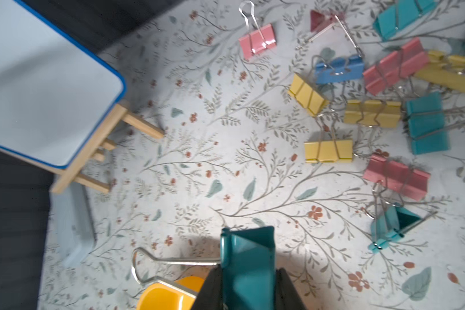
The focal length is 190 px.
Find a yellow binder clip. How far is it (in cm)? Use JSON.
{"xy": [334, 151], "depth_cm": 21.7}
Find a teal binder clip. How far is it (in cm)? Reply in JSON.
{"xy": [401, 15], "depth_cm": 20.5}
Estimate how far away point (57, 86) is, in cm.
26.1
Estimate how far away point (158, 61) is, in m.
0.397
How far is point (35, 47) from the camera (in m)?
0.230
